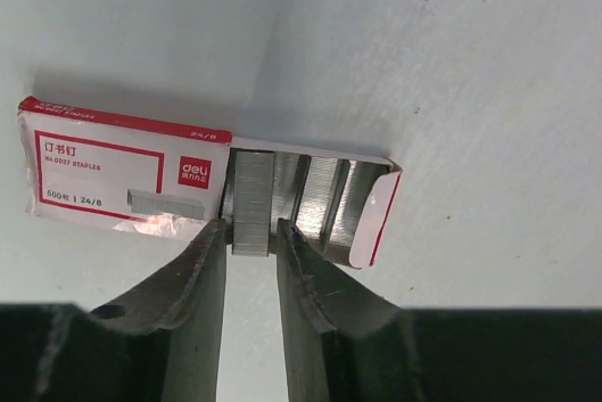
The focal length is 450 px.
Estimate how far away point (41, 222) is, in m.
0.168
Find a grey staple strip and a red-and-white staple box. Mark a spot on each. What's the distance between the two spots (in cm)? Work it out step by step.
Grey staple strip: pixel (252, 201), depth ≈ 14.9 cm
Red-and-white staple box: pixel (114, 172), depth ≈ 14.5 cm
Gap across the image ≈ 4.6 cm
Depth gap = 14.9 - 14.5 = 0.4 cm
Total distance = sqrt(gap across the image^2 + depth gap^2) = sqrt(4.6^2 + 0.4^2) = 4.6 cm
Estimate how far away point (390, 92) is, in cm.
13.8
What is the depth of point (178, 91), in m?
0.142
